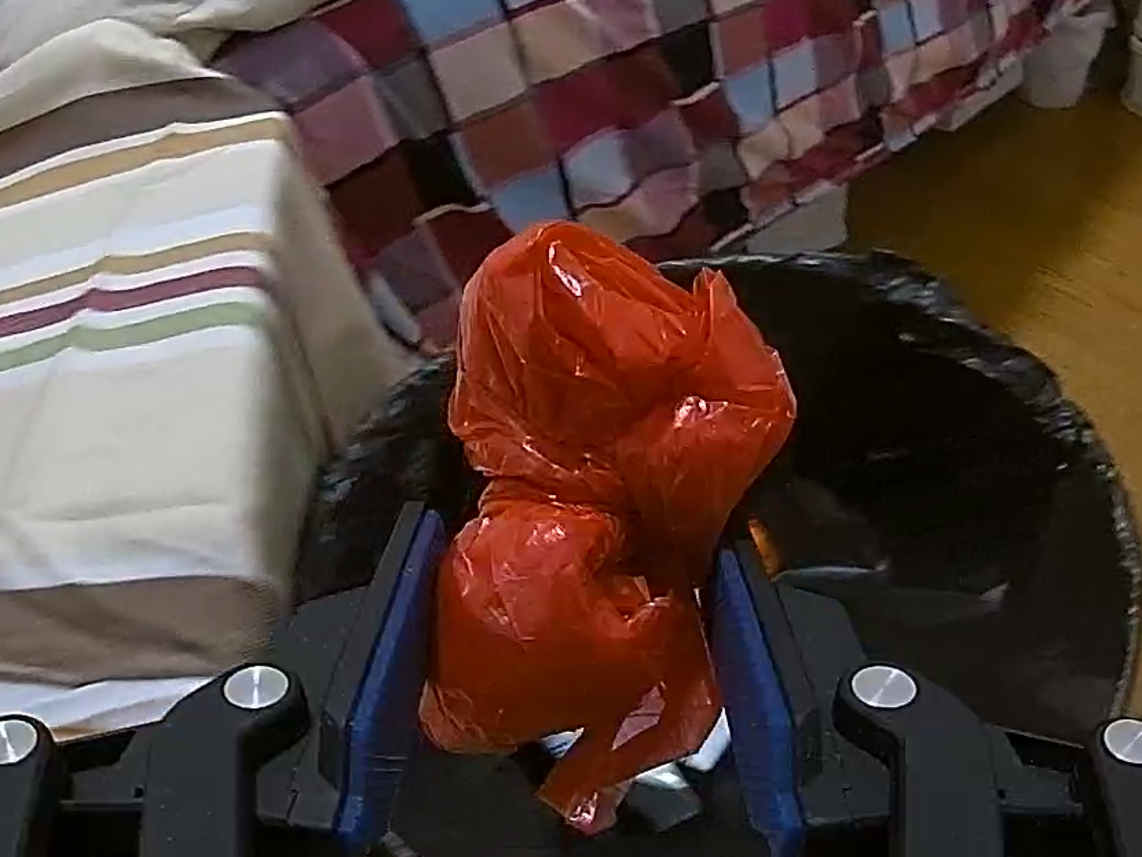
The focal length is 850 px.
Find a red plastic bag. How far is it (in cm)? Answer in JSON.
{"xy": [622, 407], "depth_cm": 10.6}
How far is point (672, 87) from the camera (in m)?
0.69
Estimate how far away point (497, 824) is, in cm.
22.7
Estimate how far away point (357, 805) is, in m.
0.07
